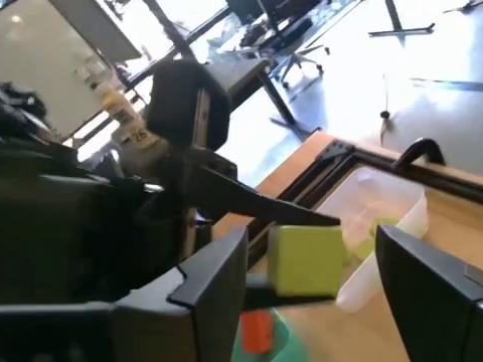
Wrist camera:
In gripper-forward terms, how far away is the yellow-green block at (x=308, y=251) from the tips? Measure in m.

0.036

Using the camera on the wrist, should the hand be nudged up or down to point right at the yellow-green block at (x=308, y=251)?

down

